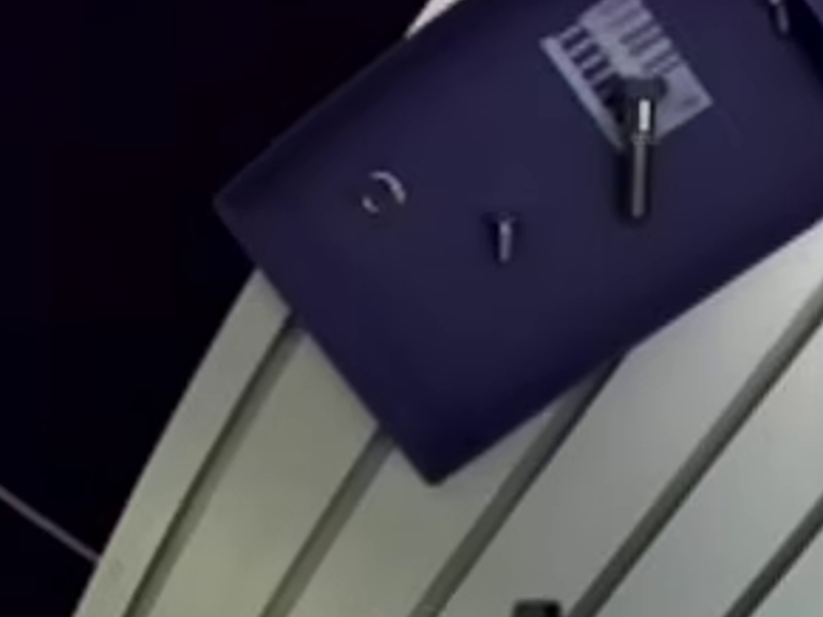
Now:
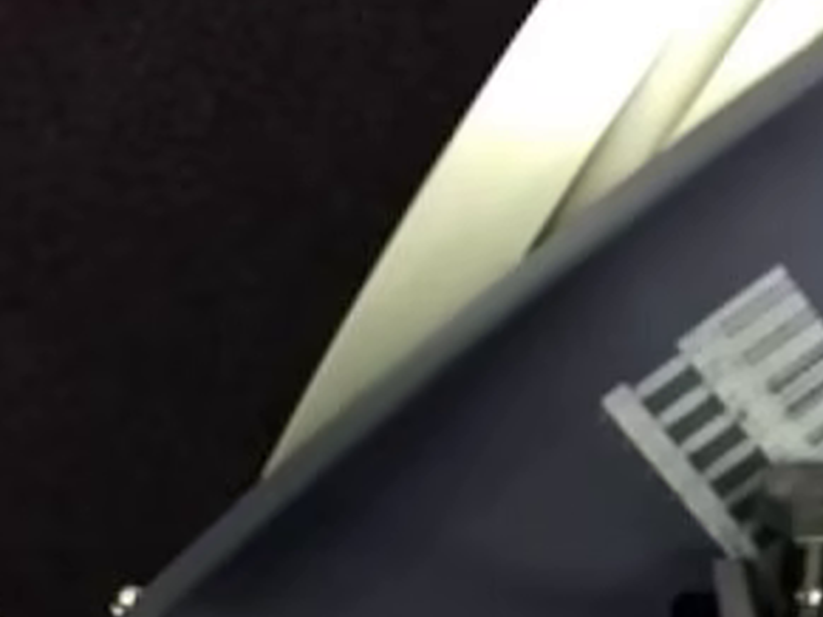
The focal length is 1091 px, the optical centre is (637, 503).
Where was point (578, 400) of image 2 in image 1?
[530, 40]
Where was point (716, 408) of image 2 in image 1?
[595, 50]
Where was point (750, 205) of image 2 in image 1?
out of view
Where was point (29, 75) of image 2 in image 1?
[137, 25]
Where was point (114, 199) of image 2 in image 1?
[201, 137]
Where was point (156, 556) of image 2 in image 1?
hidden
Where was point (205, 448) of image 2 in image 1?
hidden
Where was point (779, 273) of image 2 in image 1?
out of view
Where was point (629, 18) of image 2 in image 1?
out of view
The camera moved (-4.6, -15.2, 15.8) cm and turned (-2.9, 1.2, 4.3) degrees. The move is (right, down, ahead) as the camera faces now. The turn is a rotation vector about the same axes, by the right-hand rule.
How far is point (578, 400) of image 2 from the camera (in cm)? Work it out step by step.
In image 1: (530, 40)
Lens distortion: too large to triangulate
Depth ≈ 17.3 cm
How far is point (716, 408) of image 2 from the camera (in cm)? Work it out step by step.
In image 1: (595, 50)
Lens distortion: too large to triangulate
Depth ≈ 17.5 cm
